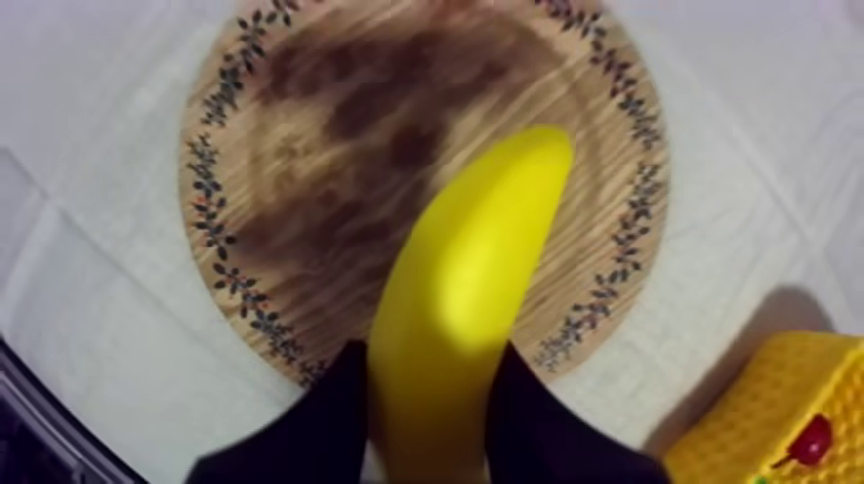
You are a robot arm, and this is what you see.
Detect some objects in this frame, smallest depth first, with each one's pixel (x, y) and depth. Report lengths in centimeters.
1. yellow basket: [796, 379], 25.7 cm
2. round wooden plate: [316, 134], 28.2 cm

